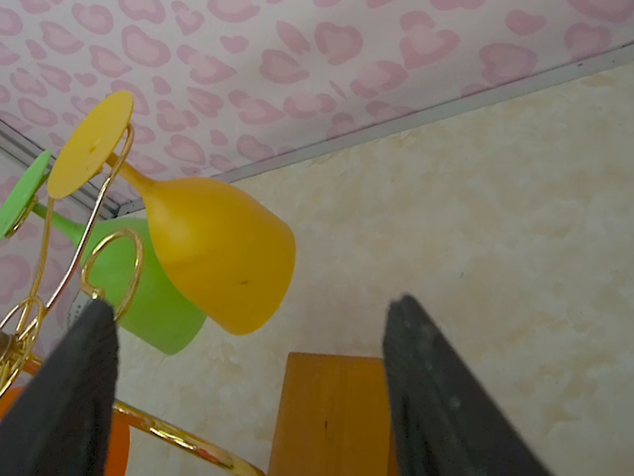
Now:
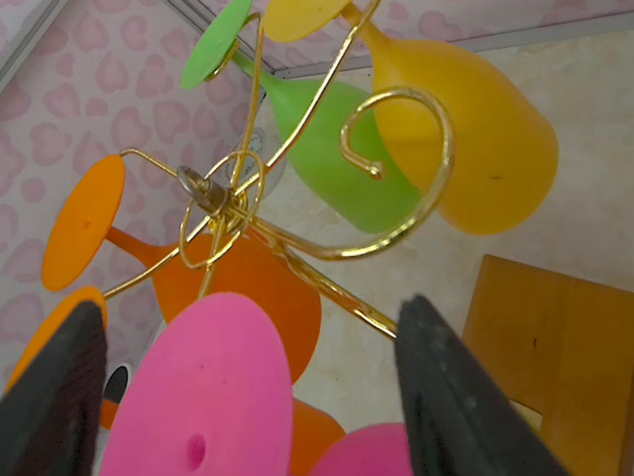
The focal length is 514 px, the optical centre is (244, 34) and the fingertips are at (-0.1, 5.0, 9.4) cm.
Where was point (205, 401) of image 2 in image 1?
out of view
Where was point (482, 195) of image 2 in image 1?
[238, 300]
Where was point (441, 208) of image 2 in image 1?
[211, 317]
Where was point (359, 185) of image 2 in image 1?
[152, 309]
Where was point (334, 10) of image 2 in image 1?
[95, 168]
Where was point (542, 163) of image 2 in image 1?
[282, 263]
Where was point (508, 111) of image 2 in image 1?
[252, 226]
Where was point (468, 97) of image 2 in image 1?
[221, 220]
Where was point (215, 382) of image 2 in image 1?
out of view
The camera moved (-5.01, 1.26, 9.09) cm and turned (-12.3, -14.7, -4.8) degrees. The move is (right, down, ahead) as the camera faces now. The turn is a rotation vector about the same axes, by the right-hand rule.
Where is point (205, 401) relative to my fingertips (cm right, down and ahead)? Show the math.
Match in image 1: out of view, so can't triangulate
Estimated depth ≈ 14.4 cm
Right of the camera ≈ -1.1 cm
Down from the camera ≈ 9.6 cm
Offset = (right, down, depth) − fingertips = (-1.1, 9.6, 14.4) − (-0.1, 5.0, 9.4) = (-1.0, 4.6, 5.0) cm
Between the fingers? no
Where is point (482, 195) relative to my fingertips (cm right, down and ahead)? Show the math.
Match in image 1: (238, 300)
Lens distortion: small
With the camera's turn undone = (238, 300) rotated by (12.3, 14.7, 4.8) degrees = (351, 181)
Shift in x = 351 − 482 = -131 px
Pixels from centre = 351 − 244 = 107 px
Depth = (focal length × move right − pixels from centre × move ahead) ÷ shift = (514 × (-5.01) − 107 × 9.09) ÷ (-131) = (-2575.14 − 972.63) ÷ (-131) = -3547.77 ÷ (-131) = 27.1 cm
Right of the camera ≈ 12.5 cm
Down from the camera ≈ 7.9 cm
Offset = (right, down, depth) − fingertips = (12.5, 7.9, 27.1) − (-0.1, 5.0, 9.4) = (12.6, 2.9, 17.7) cm
Between the fingers? no
